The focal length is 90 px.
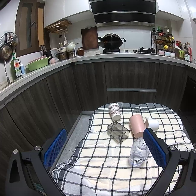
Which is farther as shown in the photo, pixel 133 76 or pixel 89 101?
pixel 89 101

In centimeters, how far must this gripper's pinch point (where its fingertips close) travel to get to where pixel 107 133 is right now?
34.7

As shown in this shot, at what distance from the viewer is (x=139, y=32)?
1067 millimetres

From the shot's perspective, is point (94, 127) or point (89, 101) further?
point (89, 101)

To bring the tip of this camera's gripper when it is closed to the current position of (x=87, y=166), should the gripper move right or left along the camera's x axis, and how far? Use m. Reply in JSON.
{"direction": "left", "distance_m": 0.058}

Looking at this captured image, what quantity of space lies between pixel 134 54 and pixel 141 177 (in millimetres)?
936

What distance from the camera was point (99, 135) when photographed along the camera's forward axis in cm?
44.1

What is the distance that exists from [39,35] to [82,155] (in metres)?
1.701

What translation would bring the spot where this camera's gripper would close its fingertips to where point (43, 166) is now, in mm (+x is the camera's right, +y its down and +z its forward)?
(-52, 9, -82)

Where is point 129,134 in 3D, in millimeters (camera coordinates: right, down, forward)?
(152, 178, 415)

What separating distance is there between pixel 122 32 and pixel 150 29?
45.5 centimetres

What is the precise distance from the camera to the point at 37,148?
0.065 meters

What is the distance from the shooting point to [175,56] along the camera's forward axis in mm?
840

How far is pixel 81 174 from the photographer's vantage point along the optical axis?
26.3 cm

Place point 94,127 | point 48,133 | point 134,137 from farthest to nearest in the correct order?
point 48,133 → point 94,127 → point 134,137

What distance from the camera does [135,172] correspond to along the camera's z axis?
24.3 cm

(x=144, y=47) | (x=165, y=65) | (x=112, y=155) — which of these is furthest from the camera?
(x=144, y=47)

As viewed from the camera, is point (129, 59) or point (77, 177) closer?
point (77, 177)

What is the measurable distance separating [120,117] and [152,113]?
0.228 meters

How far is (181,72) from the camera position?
27.84 inches

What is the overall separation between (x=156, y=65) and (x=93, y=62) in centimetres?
67.1

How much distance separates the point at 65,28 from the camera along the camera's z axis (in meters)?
1.160

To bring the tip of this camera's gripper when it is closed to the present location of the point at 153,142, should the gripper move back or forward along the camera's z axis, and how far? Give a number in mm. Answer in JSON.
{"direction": "back", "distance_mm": 53}

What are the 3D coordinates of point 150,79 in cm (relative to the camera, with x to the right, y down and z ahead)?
(56.7, -20.6, 87.7)

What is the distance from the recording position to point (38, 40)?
103.4cm

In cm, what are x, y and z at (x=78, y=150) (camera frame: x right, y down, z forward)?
(-9.3, 24.0, 36.9)

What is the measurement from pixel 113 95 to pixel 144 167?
34.91 inches
